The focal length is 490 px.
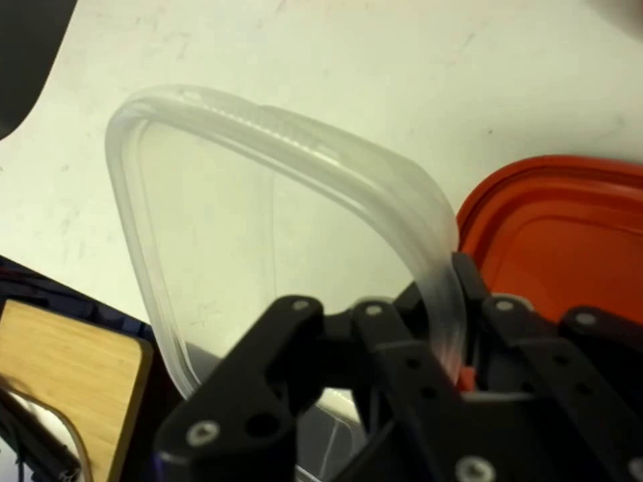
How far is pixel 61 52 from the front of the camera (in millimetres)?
568

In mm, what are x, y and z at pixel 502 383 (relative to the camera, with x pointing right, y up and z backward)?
(42, -33, -111)

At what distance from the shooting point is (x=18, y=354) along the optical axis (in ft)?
2.379

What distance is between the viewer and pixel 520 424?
0.265ft

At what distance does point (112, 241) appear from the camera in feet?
1.476

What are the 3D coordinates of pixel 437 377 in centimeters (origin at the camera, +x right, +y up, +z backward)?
(2.2, -2.6, -9.2)

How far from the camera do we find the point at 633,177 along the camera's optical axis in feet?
0.801

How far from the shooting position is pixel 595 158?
25.6 cm

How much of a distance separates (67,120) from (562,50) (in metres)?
0.474

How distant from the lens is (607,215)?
0.829 feet

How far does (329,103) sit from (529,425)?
1.035 feet

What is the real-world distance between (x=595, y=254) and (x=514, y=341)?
179 millimetres

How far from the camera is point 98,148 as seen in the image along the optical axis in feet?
1.611

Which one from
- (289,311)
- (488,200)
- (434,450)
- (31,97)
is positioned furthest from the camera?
(31,97)

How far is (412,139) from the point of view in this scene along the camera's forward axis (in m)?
0.327

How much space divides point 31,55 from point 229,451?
0.662m

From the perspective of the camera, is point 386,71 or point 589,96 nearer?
point 589,96

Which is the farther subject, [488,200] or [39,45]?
[39,45]

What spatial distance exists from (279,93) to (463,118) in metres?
0.154

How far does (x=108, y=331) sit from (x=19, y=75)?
325mm

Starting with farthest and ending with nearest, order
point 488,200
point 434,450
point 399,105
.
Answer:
point 399,105 → point 488,200 → point 434,450

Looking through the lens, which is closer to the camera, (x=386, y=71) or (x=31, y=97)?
(x=386, y=71)

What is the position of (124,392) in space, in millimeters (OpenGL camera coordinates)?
(-238, -184, -614)
